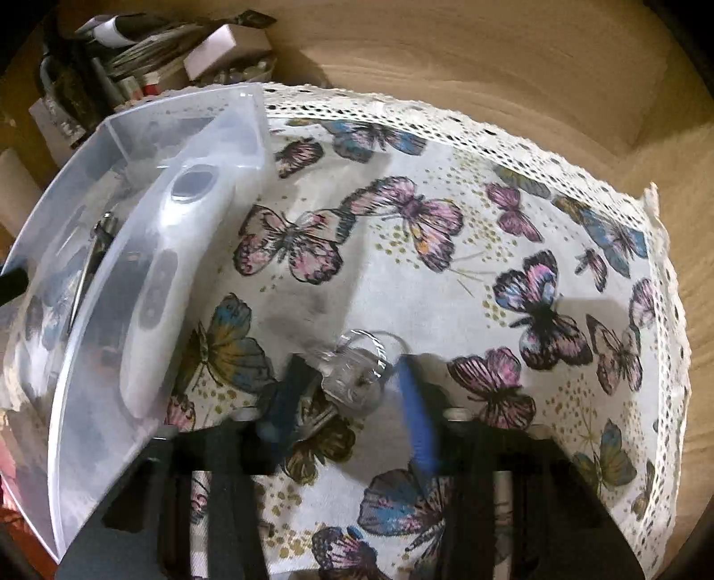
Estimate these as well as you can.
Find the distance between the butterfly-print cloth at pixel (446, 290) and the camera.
5.6 in.
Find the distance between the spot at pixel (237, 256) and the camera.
5.9 in.
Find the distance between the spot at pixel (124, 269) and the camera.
4.4 in.
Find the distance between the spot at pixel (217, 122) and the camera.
5.1 in.
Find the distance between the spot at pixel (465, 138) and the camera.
7.5 in.
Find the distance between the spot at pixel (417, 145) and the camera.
7.7 in.
